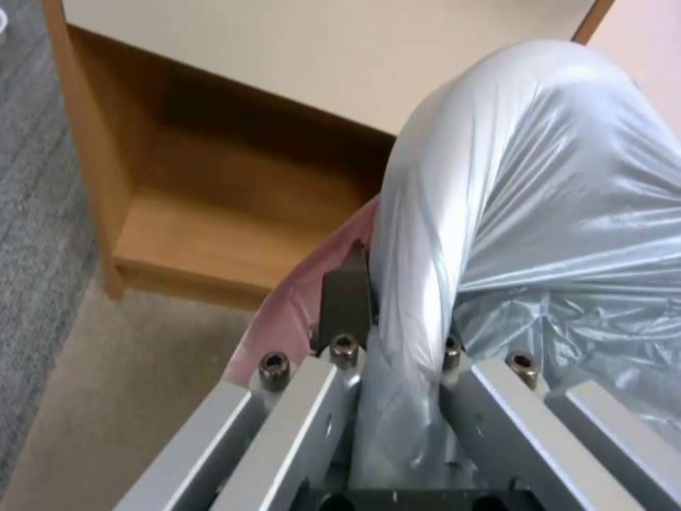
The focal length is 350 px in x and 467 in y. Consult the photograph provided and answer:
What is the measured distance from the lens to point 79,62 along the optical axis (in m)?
0.269

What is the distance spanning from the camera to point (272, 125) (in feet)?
1.996

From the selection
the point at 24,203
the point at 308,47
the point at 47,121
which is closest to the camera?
the point at 308,47

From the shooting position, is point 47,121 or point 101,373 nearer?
point 101,373

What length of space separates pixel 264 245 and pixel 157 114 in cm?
21.2

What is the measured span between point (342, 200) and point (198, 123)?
247 mm

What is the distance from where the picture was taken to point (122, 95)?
0.358 metres

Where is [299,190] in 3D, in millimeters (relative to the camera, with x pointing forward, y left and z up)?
(555, 66, 78)

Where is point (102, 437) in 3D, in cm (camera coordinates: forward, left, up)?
(37.1, 25.8, -14.8)

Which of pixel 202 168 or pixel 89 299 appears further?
pixel 202 168

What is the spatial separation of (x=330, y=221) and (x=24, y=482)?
414mm

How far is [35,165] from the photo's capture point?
0.495m

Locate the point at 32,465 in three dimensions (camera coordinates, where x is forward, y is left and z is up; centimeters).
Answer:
(34.3, 30.7, -15.7)

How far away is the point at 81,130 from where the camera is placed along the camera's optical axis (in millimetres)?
301

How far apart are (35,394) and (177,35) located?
33.5cm

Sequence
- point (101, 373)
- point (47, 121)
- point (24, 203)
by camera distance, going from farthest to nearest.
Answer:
point (47, 121) > point (24, 203) > point (101, 373)

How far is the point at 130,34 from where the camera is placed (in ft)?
0.832

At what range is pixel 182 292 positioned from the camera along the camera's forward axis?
464 millimetres

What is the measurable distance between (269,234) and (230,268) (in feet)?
0.237

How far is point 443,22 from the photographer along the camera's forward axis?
25.8 cm

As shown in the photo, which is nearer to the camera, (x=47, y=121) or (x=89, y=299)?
(x=89, y=299)

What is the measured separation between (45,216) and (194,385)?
27.5 cm

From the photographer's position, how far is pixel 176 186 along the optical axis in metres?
0.476
